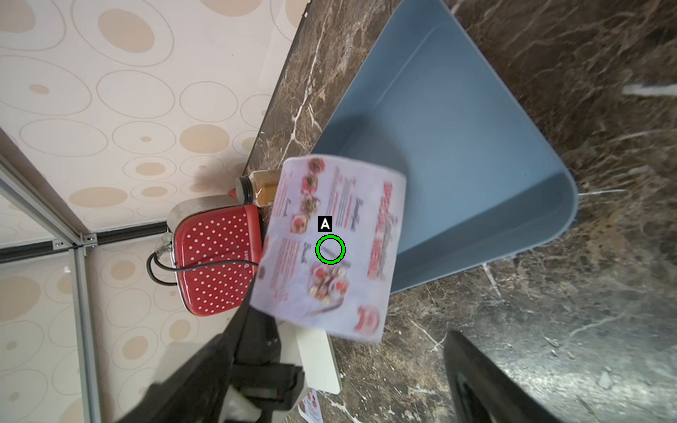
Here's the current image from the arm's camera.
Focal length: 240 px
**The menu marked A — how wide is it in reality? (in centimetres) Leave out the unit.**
12.7

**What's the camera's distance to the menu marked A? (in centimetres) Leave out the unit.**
20.5

